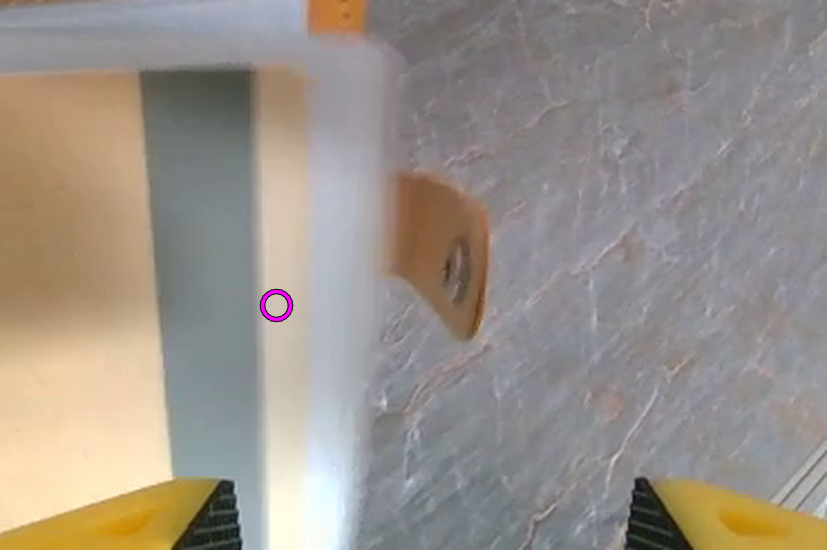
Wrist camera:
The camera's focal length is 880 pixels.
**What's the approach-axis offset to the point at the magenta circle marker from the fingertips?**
About 5.7 cm.

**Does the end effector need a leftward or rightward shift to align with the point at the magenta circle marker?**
Left.

